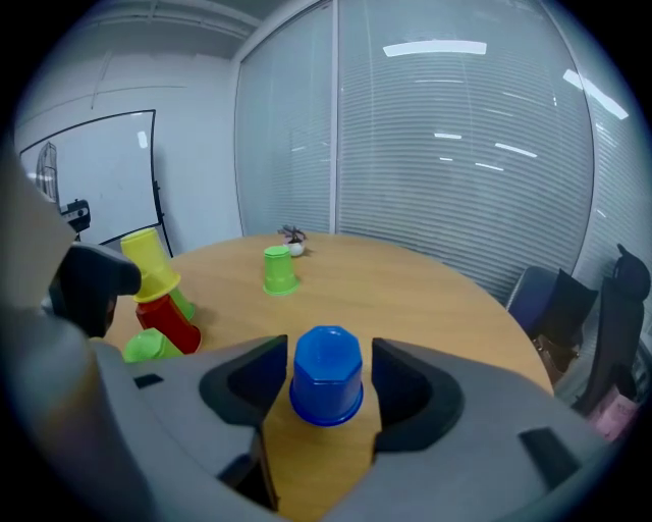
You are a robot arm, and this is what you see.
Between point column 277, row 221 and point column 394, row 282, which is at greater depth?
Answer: Point column 277, row 221
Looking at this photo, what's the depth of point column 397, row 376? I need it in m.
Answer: About 0.07 m
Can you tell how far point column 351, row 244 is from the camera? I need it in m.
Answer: About 0.58 m
